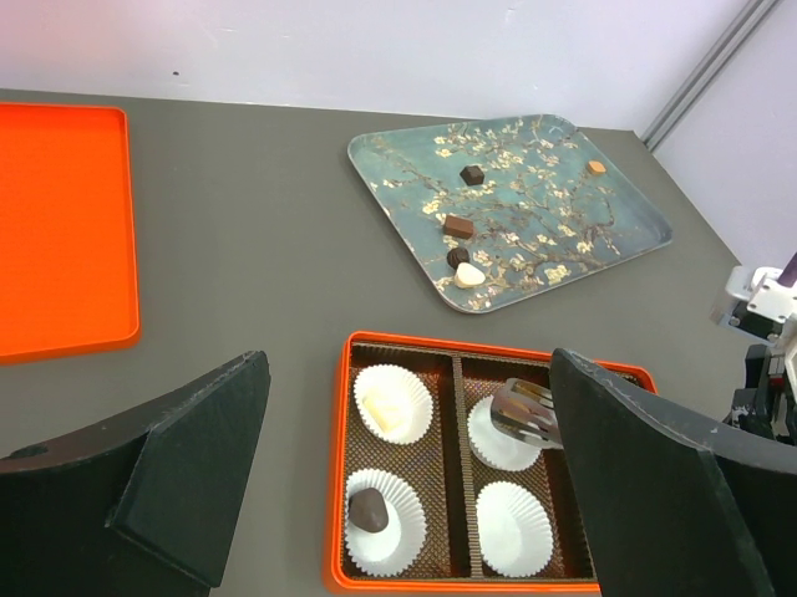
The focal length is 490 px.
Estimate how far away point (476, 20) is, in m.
0.664
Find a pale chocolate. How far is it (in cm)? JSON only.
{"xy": [389, 404], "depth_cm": 44.0}
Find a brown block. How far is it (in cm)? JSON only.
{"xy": [458, 226], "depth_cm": 60.7}
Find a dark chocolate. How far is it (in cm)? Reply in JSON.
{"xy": [369, 510], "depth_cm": 37.6}
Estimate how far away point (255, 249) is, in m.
0.518
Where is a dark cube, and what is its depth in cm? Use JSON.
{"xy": [471, 174], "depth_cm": 68.3}
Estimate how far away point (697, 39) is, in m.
0.802
